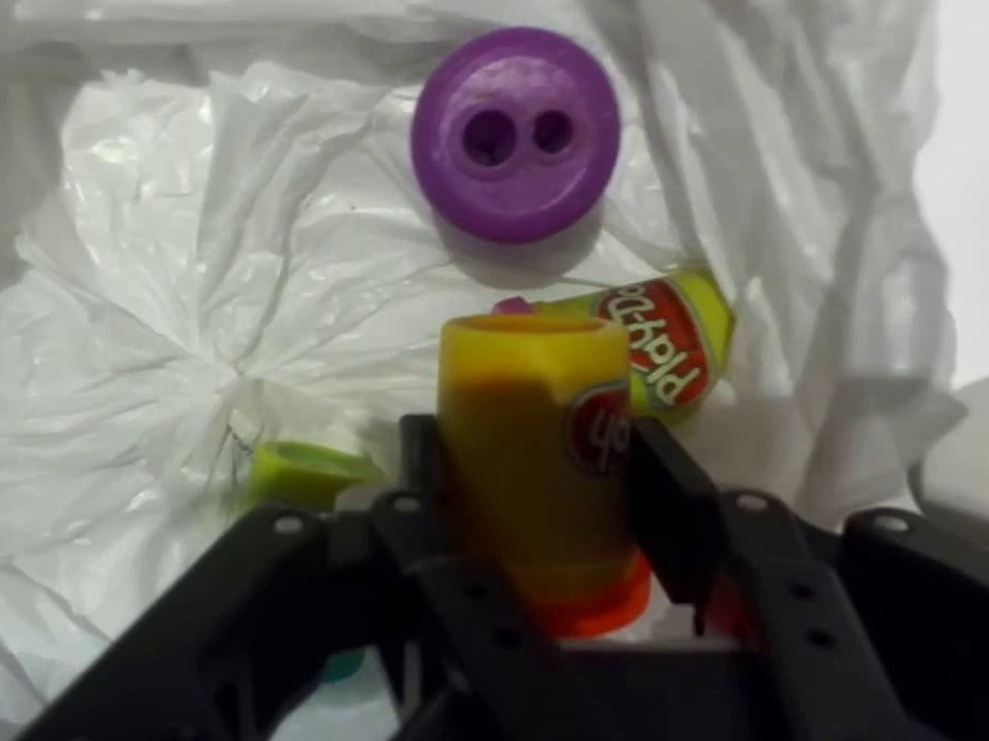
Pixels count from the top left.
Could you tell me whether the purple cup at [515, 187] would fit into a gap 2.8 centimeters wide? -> no
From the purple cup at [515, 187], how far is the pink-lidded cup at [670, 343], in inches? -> 2.2 inches
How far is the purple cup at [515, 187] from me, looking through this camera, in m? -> 0.168 meters
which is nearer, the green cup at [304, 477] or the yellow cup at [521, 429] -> the yellow cup
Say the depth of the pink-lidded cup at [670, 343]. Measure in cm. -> 18.9 centimeters
